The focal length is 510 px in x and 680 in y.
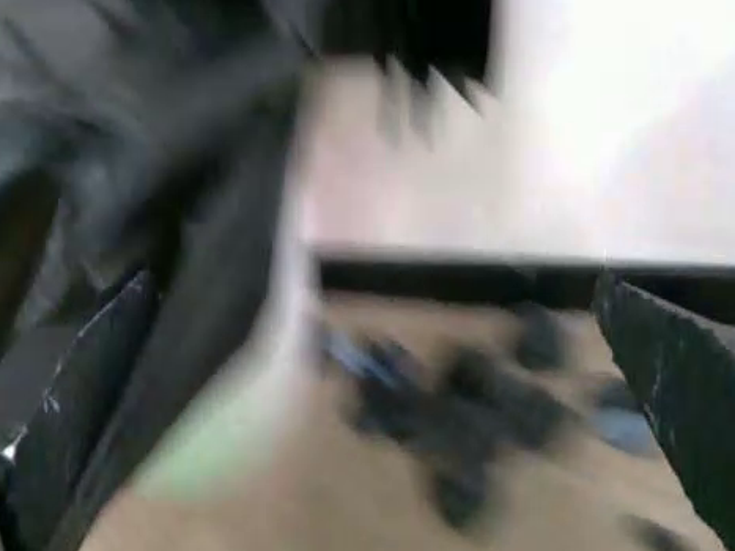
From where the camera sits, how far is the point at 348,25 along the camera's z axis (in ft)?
1.45

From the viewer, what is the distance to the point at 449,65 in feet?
1.38

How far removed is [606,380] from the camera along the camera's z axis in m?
0.51

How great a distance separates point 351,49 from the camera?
18.54 inches

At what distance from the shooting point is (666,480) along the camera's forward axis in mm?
432

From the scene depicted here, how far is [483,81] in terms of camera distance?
1.418ft

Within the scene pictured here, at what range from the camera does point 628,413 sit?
47.8 cm
